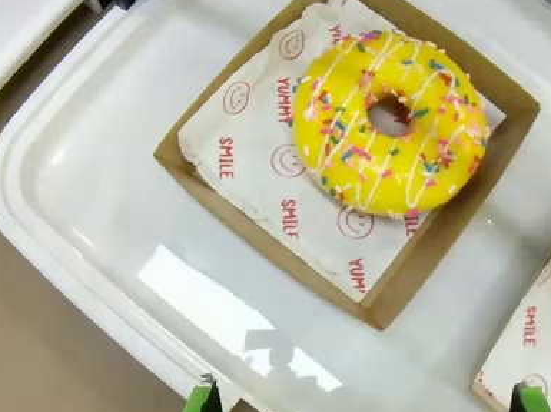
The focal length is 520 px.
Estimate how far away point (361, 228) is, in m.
0.256
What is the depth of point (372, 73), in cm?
23.3
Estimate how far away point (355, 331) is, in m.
0.248
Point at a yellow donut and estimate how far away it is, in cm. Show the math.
Position in the image: (379, 172)
Endpoints: (332, 49), (446, 200)
Size in the image = √((446 − 332)² + (200 − 49)²) = 189 px
True size ≈ 9.0 cm
Depth = focal length × true size ÷ size in the image = 520 × 9.0 ÷ 189 = 24.8 cm
